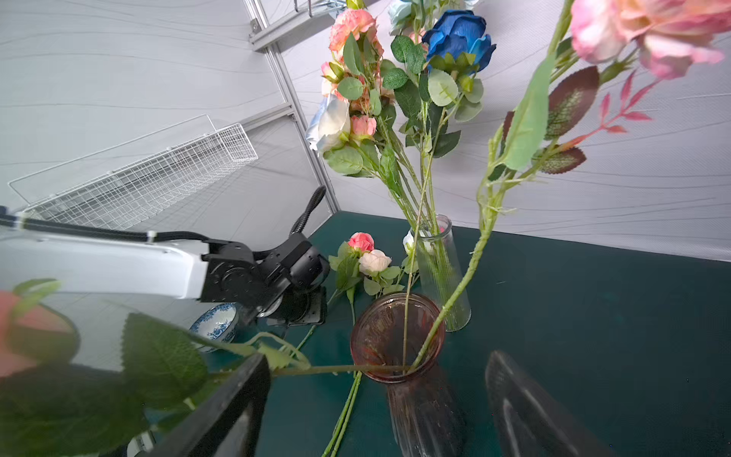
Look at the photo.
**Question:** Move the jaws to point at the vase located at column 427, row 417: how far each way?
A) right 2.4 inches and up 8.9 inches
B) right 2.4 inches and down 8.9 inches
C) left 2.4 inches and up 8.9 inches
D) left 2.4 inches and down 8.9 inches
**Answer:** B

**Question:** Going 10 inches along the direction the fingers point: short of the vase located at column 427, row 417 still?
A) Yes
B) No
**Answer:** B

